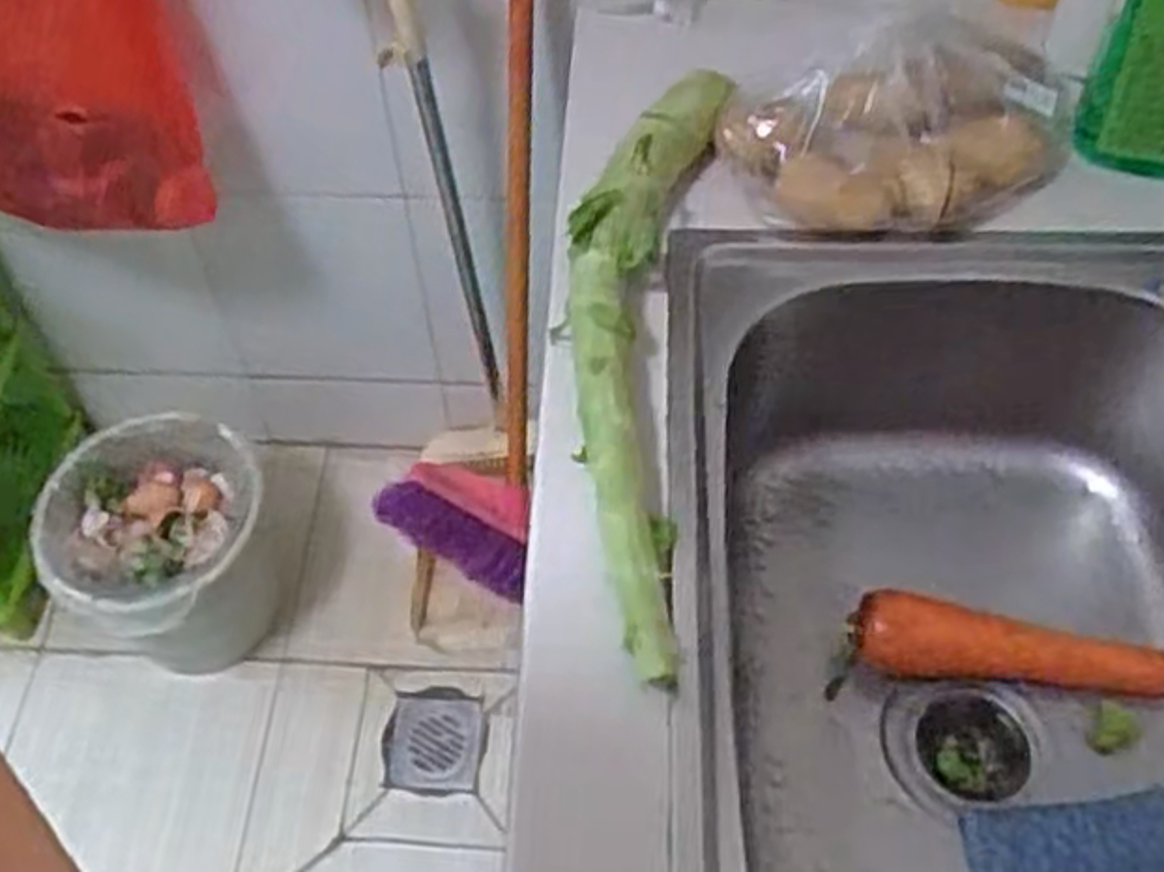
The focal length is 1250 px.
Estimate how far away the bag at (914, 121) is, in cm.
89.7
